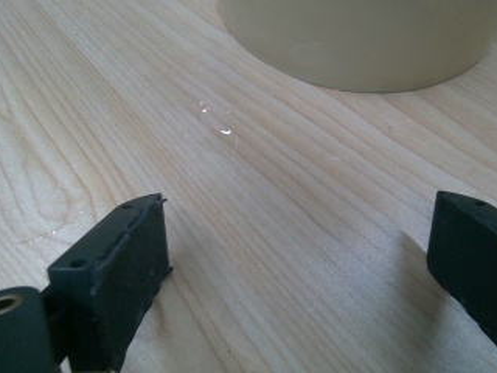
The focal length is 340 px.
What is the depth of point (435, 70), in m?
0.129
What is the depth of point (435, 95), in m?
0.135
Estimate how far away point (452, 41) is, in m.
0.119
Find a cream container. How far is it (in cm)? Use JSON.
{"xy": [367, 38], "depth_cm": 11.4}
